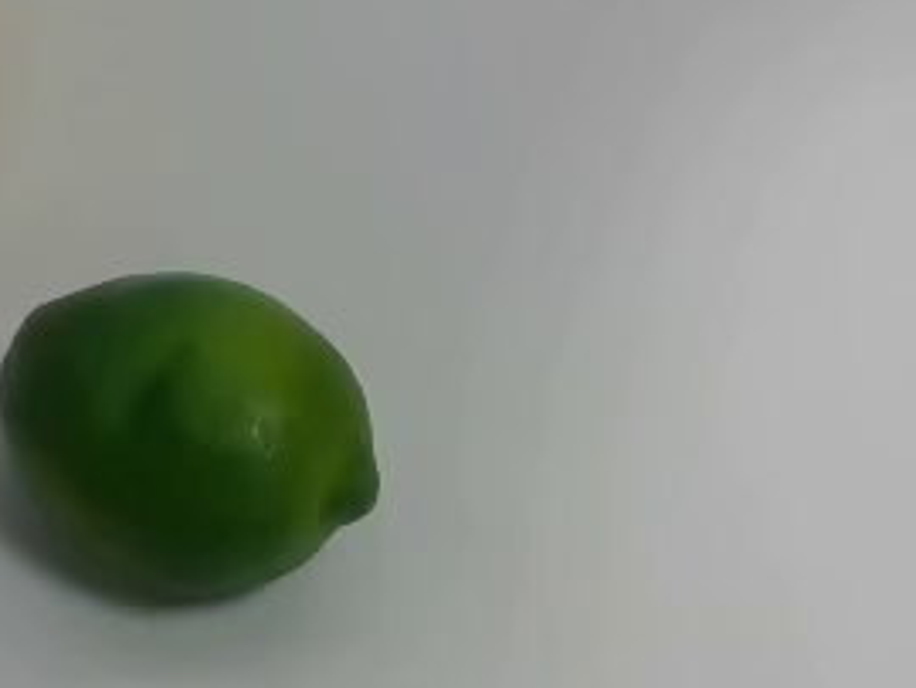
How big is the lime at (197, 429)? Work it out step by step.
True span ≈ 7.3 cm
Edges: (30, 485), (355, 377)
Span in pixels = √((355 − 30)² + (485 − 377)²) = 342 px
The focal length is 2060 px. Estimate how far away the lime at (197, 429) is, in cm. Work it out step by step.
Depth = focal length × true span / span in pixels = 2060 × 7.3 / 342 = 44.0 cm
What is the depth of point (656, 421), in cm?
50.5
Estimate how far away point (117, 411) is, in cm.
42.4
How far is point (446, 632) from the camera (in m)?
0.462
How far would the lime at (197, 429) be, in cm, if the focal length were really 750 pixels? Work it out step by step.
Depth = focal length × true span / span in pixels = 750 × 7.3 / 342 = 16.0 cm
